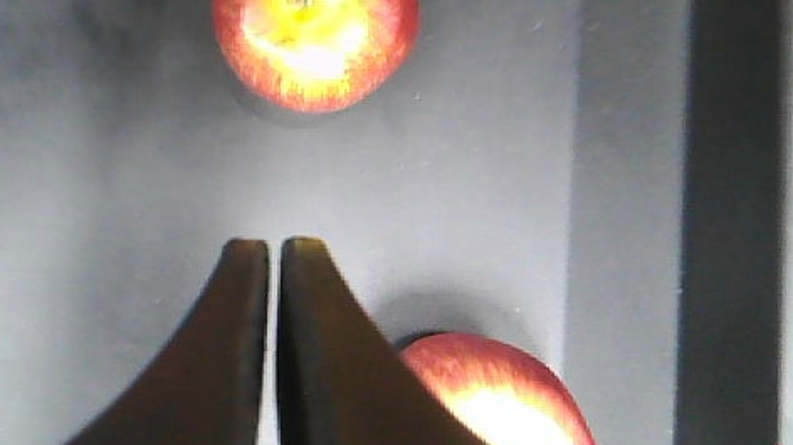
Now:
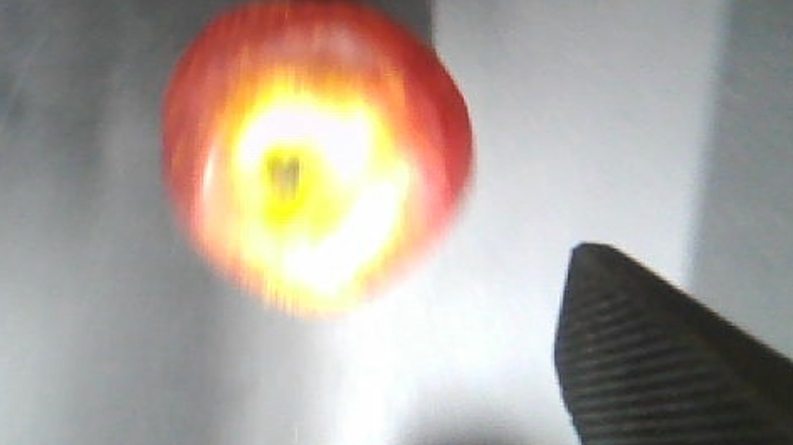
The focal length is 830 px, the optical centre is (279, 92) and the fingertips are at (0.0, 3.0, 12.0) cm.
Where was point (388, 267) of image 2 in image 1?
[367, 69]
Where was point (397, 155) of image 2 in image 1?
out of view
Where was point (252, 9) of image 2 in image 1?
out of view
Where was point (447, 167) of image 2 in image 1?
[403, 10]
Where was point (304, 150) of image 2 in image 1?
out of view
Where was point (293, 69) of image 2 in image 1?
out of view
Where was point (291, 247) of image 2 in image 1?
[302, 50]
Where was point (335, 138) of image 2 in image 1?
out of view
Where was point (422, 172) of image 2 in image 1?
[388, 6]
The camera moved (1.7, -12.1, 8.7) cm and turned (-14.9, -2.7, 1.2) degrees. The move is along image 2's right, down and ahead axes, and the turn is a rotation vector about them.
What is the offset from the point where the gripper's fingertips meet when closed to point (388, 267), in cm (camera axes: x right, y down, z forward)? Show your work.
Same point in image 1: (367, 69)
Lens distortion: small
With the camera's turn undone = (367, 69) rotated by (14.9, 2.7, -1.2) degrees = (409, -157)
Shift in y = -157 - 267 = -424 px
Pixels from centre = -157 - 92 = -249 px
Depth = (focal length * move down - pixels from centre * move ahead) / shift = (830 * (-12.1) - (-249) * 8.7) / (-424) = (-10043 - (-2166.3)) / (-424) = -7876.7 / (-424) = 18.6 cm
Right of the camera = (x - centre x) * depth / focal length = (388 - 279) * 18.6 / 830 = 2.4 cm
Down from the camera = (y - centre y) * depth / focal length = (267 - 92) * 18.6 / 830 = 3.9 cm
From the fingertips = (right, down, depth) - fingertips = (2.4, 3.9, 18.6) - (0.0, 3.0, 12.0) = (2.4, 0.9, 6.6) cm
Would closing now pinch that exact spot? no
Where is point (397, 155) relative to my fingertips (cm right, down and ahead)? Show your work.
Same point in image 1: out of view, so can't triangulate
Estimated depth ~ 17.6 cm
Right of the camera = (x - centre x) * depth / focal length = (397 - 279) * 17.6 / 830 = 2.5 cm
Down from the camera = (y - centre y) * depth / focal length = (155 - 92) * 17.6 / 830 = 1.3 cm
From the fingertips = (right, down, depth) - fingertips = (2.5, 1.3, 17.6) - (0.0, 3.0, 12.0) = (2.5, -1.7, 5.6) cm
Would closing now pinch that exact spot? no
